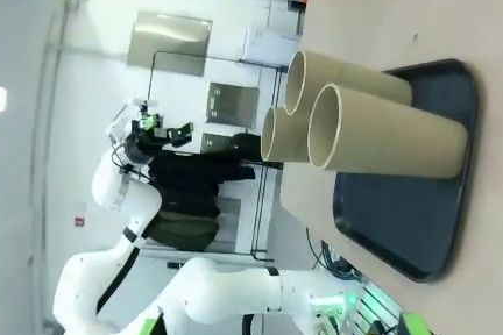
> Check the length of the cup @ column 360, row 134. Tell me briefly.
It measures roughly 6.6 inches.
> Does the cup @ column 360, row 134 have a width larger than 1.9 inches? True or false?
true
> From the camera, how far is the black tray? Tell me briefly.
Maybe 21.0 inches.
